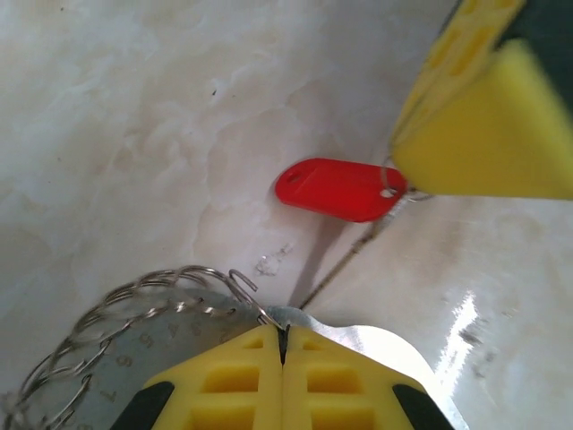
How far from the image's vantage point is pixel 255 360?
73 millimetres

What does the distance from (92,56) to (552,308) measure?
200 mm

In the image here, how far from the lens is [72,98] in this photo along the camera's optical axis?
138 mm

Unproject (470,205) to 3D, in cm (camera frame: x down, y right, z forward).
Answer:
(-0.5, 7.2, 13.2)

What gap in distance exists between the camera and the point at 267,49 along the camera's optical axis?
0.15 metres

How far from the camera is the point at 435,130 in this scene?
0.07 m

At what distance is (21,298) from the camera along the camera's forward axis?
11.3 centimetres

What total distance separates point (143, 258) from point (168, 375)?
61 millimetres

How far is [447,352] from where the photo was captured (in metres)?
0.12

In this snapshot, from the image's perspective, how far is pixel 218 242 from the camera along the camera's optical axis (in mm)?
123

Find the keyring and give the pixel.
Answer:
[135,305]

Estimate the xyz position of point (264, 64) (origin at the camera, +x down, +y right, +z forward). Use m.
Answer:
(-0.065, -0.007, 0.148)

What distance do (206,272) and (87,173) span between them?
0.06 m

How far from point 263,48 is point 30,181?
0.10 meters

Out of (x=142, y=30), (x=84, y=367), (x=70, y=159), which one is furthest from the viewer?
(x=142, y=30)

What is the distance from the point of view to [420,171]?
85 millimetres

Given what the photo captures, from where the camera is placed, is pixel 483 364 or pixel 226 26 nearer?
pixel 483 364

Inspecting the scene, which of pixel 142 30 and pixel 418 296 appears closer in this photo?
pixel 418 296
